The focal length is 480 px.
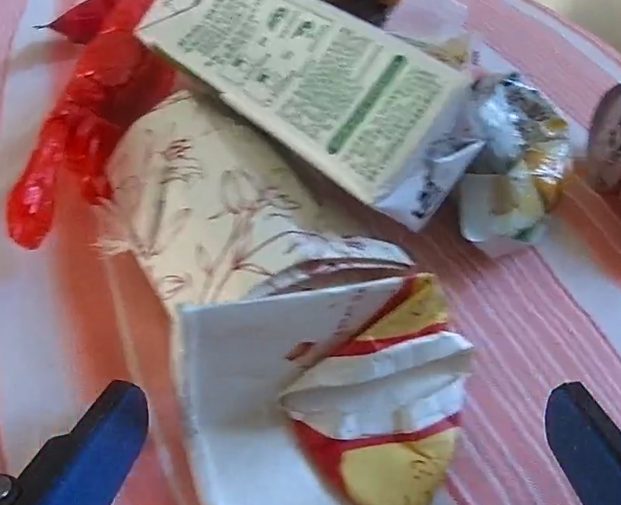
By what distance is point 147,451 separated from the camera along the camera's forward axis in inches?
4.64

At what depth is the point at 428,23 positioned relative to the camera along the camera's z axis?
0.258 m

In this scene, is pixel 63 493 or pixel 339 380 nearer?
pixel 63 493

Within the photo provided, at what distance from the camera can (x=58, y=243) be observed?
161mm

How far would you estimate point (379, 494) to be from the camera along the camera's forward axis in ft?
0.356

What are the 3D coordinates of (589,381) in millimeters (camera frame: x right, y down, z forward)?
(92, 44, 138)

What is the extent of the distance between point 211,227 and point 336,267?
0.119 ft

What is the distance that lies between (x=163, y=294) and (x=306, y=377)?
0.048 metres

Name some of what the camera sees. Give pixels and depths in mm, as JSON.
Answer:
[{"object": "torn red-and-yellow wrapper", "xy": [394, 404], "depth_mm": 118}, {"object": "milk carton", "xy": [306, 82], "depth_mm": 132}]

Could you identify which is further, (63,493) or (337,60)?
(337,60)

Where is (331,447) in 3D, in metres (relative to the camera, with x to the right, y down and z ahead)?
(0.005, 0.049, 0.114)

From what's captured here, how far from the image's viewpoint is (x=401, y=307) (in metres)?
0.122

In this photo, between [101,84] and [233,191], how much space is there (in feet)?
0.267

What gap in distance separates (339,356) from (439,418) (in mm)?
31

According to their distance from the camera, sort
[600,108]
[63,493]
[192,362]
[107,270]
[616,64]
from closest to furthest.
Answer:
[63,493] → [192,362] → [107,270] → [600,108] → [616,64]

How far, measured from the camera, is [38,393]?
12.4cm

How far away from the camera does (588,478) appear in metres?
0.079

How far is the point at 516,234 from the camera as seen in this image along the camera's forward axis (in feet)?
0.536
